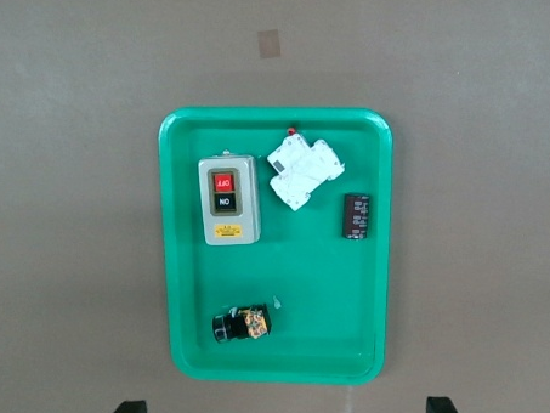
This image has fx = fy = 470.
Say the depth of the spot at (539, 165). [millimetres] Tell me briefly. The z-distance from the camera to the spot at (539, 165) is 518 mm.
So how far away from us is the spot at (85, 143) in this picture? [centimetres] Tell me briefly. The range from the camera to the spot at (85, 143) is 59.2 cm.
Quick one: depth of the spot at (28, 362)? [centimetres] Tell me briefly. The range from the camera to the spot at (28, 362) is 65.3 cm.
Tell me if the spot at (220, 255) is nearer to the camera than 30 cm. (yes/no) No
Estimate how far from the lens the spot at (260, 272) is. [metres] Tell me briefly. The range from the camera to the spot at (260, 272) is 0.583 m.
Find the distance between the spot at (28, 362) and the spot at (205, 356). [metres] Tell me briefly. Taking depth into account, the spot at (28, 362) and the spot at (205, 356) are 0.250 m apart.
